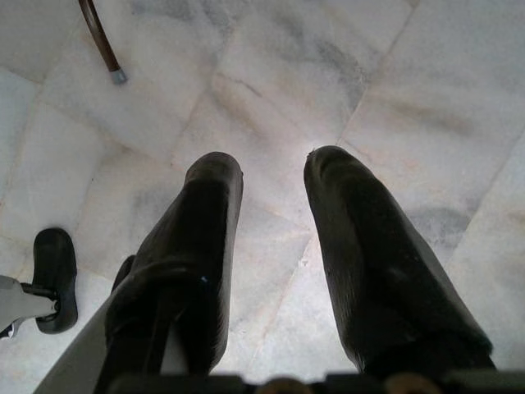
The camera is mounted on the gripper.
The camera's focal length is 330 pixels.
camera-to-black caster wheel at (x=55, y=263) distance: 607 millimeters
